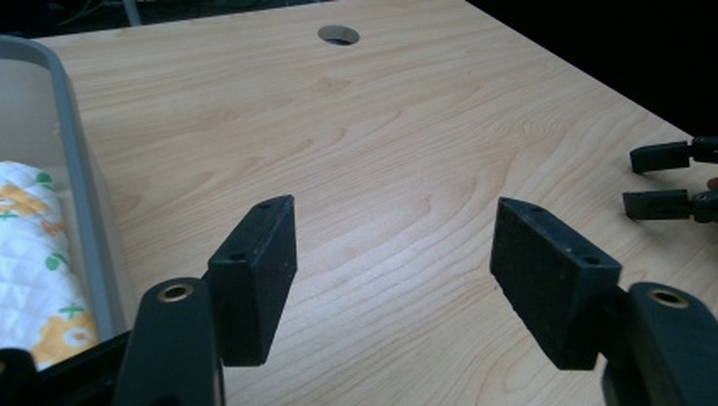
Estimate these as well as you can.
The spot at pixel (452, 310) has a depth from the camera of 22.5 cm.
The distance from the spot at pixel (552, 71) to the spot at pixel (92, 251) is 49.4 cm.
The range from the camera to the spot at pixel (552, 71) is 44.8 cm.
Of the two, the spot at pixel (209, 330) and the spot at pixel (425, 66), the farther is the spot at pixel (425, 66).
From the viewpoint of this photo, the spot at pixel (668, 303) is 6.2 cm away.
